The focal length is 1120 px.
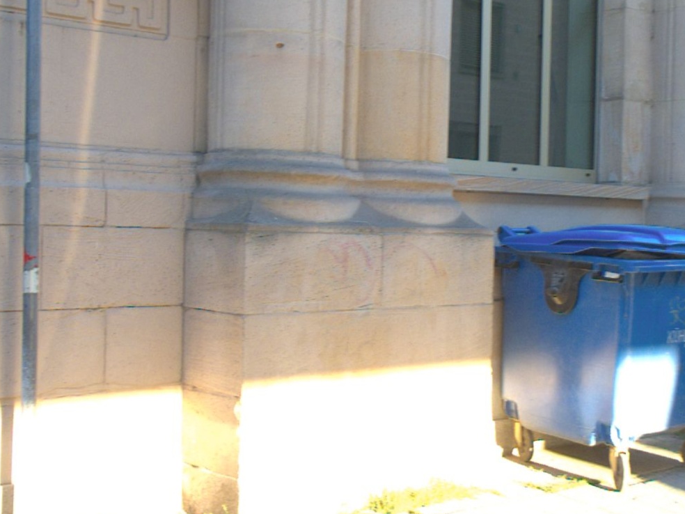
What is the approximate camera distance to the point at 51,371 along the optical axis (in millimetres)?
4888

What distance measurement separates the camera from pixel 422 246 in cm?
561

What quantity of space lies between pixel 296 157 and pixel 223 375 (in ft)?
3.30

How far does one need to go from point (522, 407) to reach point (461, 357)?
35.9 inches

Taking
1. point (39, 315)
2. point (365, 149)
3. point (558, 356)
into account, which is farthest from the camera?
point (558, 356)

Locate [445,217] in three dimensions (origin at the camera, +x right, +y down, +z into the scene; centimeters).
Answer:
(53, -19, 571)

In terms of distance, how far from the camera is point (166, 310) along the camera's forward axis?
5279 mm

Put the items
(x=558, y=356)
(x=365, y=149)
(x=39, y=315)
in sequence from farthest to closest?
(x=558, y=356) > (x=365, y=149) > (x=39, y=315)

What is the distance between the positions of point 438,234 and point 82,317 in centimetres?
179

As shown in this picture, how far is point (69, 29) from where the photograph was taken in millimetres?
5075

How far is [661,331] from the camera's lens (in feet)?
19.5

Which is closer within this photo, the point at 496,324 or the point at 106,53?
the point at 106,53

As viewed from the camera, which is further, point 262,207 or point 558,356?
point 558,356

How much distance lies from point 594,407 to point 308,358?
5.90 feet

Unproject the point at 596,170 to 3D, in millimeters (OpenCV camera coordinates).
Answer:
(1784, -581, 7807)

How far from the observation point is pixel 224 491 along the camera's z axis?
5245 millimetres

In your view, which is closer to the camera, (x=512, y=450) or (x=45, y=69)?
(x=45, y=69)

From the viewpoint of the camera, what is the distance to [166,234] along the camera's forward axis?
17.3 ft

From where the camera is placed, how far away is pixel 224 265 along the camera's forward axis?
516 centimetres

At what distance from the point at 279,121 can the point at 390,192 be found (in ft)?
2.39

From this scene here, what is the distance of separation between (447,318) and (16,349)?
2.09 metres

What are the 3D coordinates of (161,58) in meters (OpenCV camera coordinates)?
(-0.85, -0.89, 5.33)

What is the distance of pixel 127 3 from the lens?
521cm
